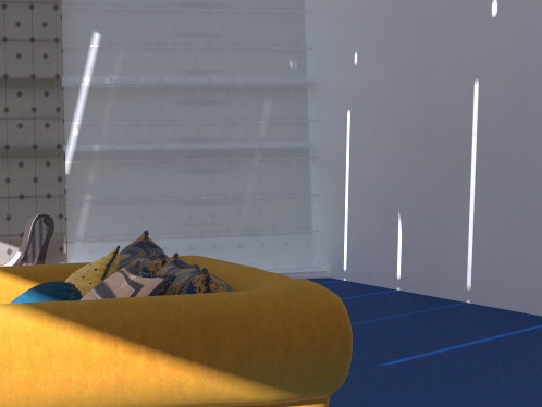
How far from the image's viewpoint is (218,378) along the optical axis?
2.38m

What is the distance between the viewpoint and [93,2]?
12230mm

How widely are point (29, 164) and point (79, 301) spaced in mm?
10093

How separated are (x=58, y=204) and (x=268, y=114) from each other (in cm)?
305

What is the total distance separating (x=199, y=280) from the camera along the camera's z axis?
106 inches

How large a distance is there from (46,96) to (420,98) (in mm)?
4811

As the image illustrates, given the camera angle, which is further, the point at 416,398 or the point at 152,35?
the point at 152,35

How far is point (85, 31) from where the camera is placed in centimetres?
1220

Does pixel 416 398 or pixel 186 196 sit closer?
pixel 416 398

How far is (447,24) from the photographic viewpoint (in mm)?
9852

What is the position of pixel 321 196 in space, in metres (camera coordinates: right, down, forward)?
(0.68, -0.10, 13.17)

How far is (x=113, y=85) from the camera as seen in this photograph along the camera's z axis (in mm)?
12318

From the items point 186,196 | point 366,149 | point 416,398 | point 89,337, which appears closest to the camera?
point 89,337

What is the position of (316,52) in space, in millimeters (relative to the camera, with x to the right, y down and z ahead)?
(610, -2054, 13171)

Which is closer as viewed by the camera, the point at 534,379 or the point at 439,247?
the point at 534,379

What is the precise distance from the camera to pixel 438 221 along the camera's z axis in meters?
10.2

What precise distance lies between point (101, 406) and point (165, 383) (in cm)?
16

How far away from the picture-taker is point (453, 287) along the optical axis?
32.7 ft

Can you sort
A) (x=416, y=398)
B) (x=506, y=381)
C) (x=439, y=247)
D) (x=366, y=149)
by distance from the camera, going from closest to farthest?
(x=416, y=398), (x=506, y=381), (x=439, y=247), (x=366, y=149)

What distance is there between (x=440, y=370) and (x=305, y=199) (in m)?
7.25

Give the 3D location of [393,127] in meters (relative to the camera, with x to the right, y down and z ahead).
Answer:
(1.38, -0.86, 11.08)

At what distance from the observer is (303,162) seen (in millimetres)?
13169

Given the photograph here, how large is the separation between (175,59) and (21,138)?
2270 mm
